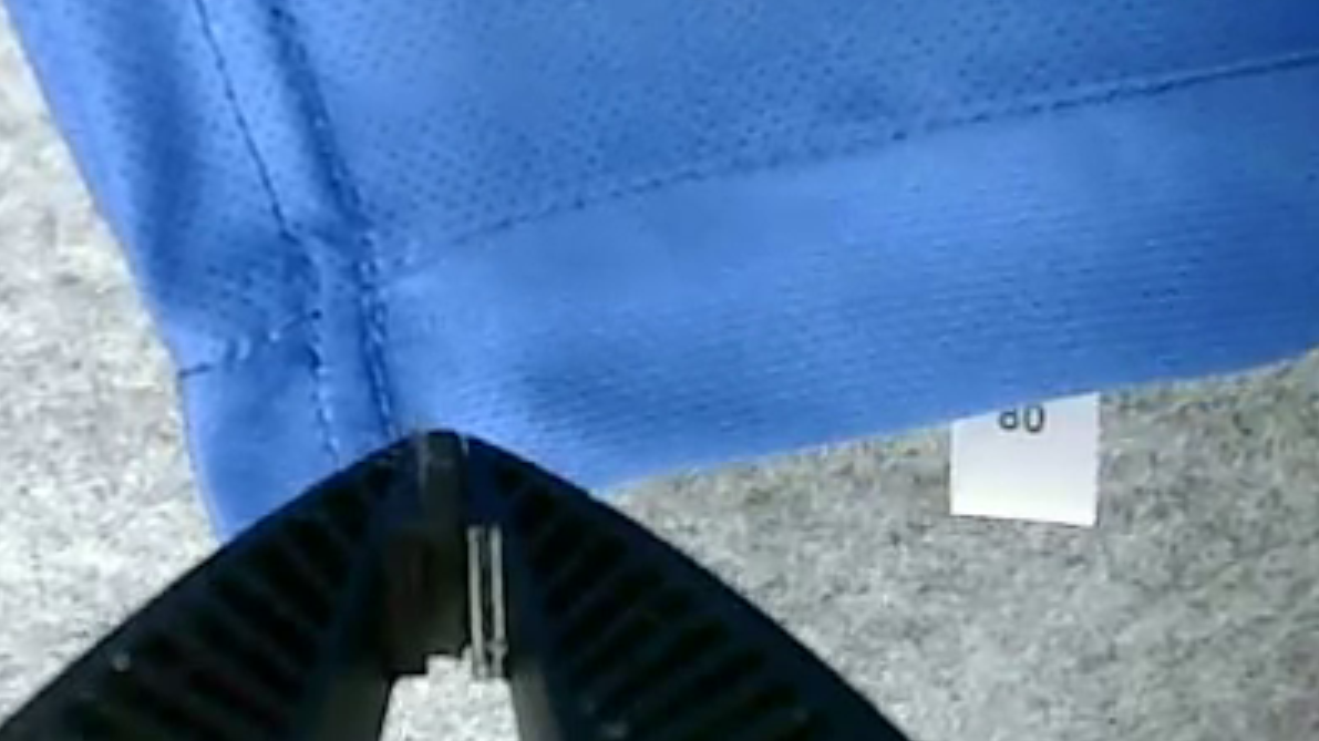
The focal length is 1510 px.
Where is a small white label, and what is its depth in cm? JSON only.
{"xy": [1028, 460], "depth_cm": 15.8}
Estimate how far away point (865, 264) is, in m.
0.137
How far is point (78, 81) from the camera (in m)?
0.133
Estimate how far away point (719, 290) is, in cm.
13.7
